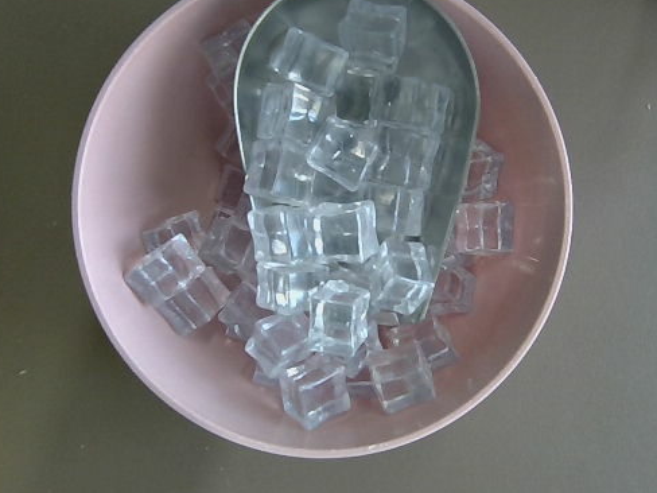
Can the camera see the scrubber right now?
no
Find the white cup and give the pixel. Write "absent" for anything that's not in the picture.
absent
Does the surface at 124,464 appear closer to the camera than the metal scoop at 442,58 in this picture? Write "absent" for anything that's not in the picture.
no
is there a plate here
no
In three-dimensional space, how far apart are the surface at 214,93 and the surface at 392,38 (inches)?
3.8
